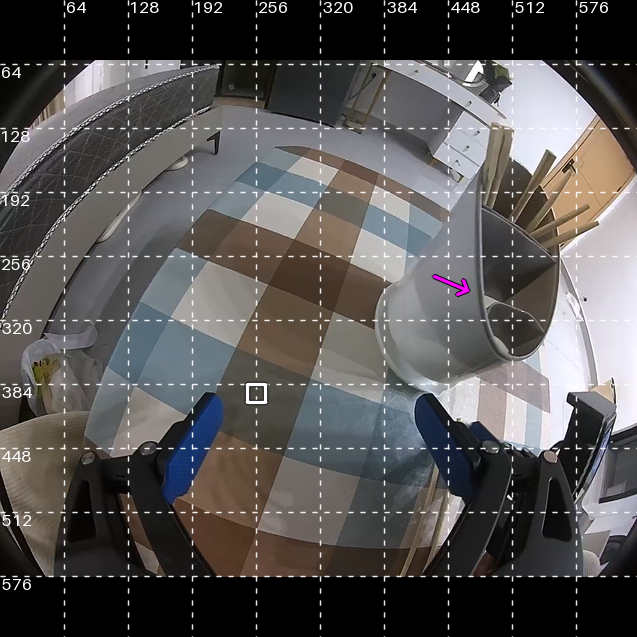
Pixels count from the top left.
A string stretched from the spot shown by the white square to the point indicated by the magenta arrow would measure 6.1 inches.
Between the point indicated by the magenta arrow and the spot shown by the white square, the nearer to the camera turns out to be the point indicated by the magenta arrow.
